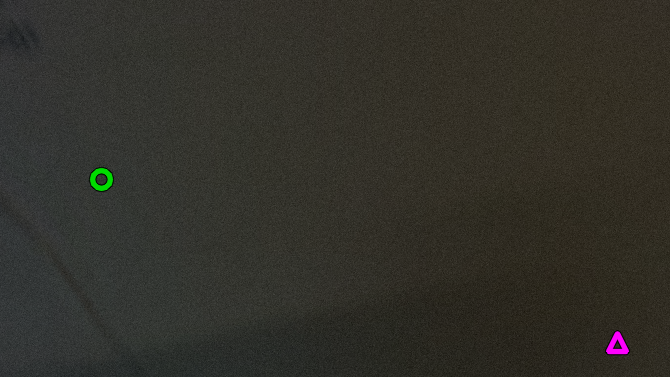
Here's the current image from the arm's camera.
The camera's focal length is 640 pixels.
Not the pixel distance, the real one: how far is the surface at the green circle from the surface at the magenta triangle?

0.363 meters.

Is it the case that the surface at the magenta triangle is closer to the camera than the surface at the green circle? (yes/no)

No.

